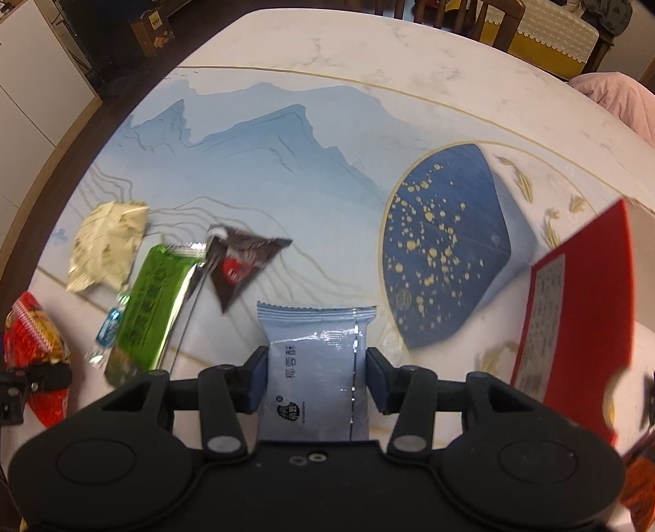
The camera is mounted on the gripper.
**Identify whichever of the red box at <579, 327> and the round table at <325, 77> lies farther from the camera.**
round table

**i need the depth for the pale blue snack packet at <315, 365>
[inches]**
5.2

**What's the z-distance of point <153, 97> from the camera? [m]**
0.294

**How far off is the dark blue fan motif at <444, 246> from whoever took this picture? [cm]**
21.9

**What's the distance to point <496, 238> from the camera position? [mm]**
221

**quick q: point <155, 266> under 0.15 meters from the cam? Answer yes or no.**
no

